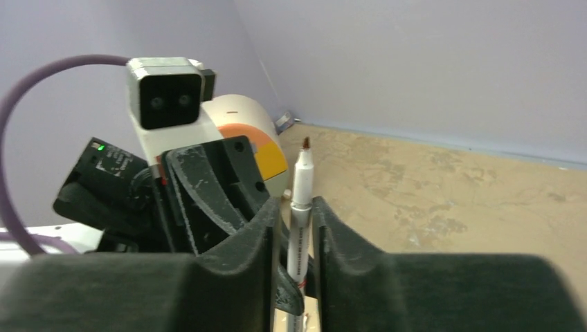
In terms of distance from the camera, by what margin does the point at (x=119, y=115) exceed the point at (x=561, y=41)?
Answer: 23.9 centimetres
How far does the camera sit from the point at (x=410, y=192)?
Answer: 60.6 centimetres
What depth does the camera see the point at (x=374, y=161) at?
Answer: 70.8 centimetres
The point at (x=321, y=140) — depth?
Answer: 85.0 centimetres
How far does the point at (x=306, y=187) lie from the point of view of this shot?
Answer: 12.8 centimetres
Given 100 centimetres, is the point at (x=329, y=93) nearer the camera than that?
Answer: yes
